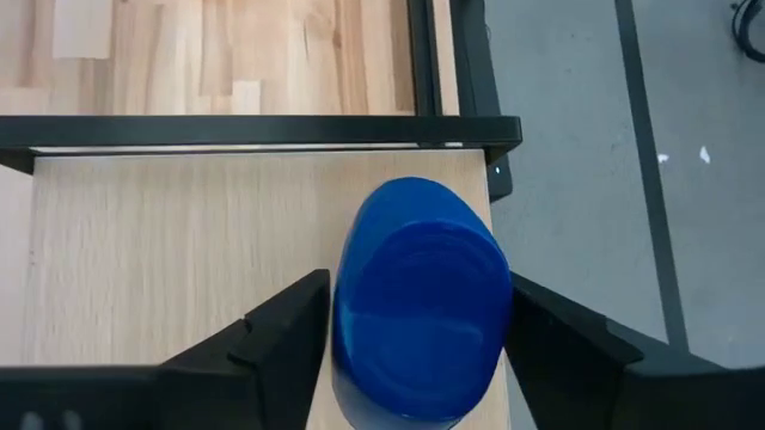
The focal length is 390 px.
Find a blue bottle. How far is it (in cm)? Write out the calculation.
Pixel: (417, 298)
Opposite edges: (333, 299), (510, 309)
Size in the image = √((510 − 333)² + (309 − 299)²) = 177 px
Real size ≈ 4.0 cm
Depth = focal length × real size / size in the image = 390 × 4.0 / 177 = 8.8 cm
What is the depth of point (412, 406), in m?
0.082
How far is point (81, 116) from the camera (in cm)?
13.6
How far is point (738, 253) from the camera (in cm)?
134.7
